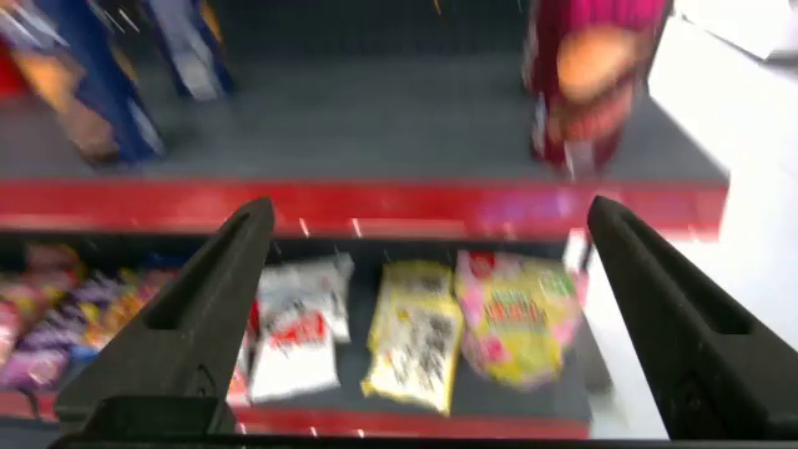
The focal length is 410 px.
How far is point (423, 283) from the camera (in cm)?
76.6
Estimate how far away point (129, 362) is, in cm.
7.0
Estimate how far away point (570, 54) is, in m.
0.26
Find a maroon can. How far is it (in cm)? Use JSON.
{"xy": [591, 38], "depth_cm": 25.6}
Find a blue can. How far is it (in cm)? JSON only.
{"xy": [54, 31], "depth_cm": 27.6}
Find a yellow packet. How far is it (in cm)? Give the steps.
Pixel: (417, 353)
Endpoints: (404, 400), (429, 302)
Size in pixels = √((429 − 404)² + (400 − 302)²) = 101 px
Real size ≈ 17.0 cm
Depth = focal length × real size / size in pixels = 410 × 17.0 / 101 = 69.0 cm
